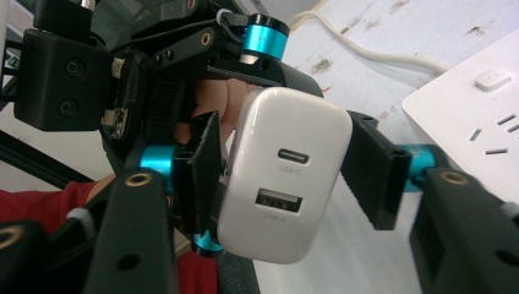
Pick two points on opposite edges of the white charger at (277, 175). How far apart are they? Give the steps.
Real span ≈ 3.6 cm
Edge pixels: (228, 162), (331, 190)
Span in pixels = √((331 - 228)² + (190 - 162)²) = 107 px
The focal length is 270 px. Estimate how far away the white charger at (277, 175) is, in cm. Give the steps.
Depth = focal length · real span / span in pixels = 270 · 3.6 / 107 = 9.1 cm
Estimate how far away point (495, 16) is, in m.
0.213
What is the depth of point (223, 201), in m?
0.101
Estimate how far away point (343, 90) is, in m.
0.283
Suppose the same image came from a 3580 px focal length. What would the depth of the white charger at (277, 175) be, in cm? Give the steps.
Depth = focal length · real span / span in pixels = 3580 · 3.6 / 107 = 120.4 cm
